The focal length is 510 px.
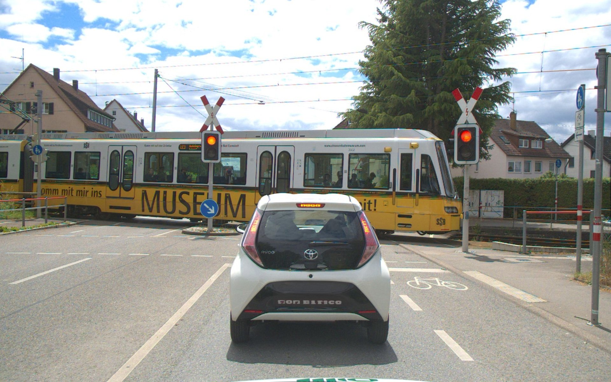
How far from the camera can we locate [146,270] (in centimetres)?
955

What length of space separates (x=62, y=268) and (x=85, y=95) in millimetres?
65474

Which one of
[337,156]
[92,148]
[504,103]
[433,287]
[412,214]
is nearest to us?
[433,287]

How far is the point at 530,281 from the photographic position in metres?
8.87

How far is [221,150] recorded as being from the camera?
65.4 feet

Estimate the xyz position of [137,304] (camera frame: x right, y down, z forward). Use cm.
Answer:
(-222, 143, 661)

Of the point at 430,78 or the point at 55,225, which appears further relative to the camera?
the point at 430,78

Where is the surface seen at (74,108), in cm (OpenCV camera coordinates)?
(-2503, -802, 5454)

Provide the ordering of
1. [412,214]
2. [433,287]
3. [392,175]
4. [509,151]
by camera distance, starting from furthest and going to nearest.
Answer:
[509,151], [392,175], [412,214], [433,287]

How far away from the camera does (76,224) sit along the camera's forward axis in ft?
68.5

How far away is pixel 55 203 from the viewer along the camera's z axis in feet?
76.3

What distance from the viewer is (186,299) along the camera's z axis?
284 inches

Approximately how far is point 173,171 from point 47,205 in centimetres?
703

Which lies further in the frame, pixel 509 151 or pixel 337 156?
pixel 509 151

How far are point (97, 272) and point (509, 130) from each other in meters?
60.0

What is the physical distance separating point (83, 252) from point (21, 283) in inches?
155

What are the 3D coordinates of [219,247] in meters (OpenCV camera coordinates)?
(-2.37, 1.48, 13.42)

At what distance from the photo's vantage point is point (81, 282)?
824 cm

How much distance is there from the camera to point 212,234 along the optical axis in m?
16.8

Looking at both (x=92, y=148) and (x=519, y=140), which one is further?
(x=519, y=140)

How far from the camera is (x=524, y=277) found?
30.4 feet

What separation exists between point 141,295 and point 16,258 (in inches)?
212

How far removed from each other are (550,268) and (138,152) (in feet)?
54.5
